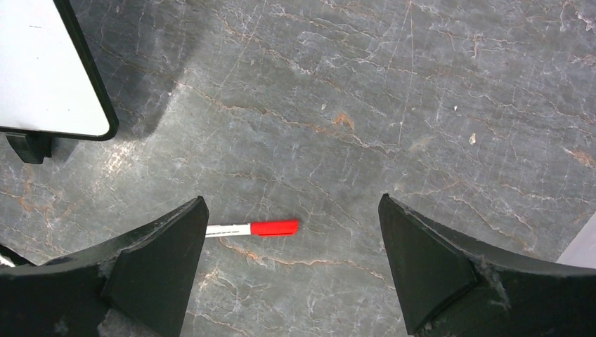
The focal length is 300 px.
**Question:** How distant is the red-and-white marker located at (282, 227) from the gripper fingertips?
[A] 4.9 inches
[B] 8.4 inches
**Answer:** [A] 4.9 inches

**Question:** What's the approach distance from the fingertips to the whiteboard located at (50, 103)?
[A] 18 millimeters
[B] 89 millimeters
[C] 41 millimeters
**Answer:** [B] 89 millimeters

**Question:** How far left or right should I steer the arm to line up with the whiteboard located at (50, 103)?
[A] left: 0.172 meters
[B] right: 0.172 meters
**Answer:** [A] left: 0.172 meters

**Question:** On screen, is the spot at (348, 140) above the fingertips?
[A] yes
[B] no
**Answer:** [A] yes

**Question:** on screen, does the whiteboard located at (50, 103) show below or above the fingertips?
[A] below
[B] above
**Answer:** [B] above

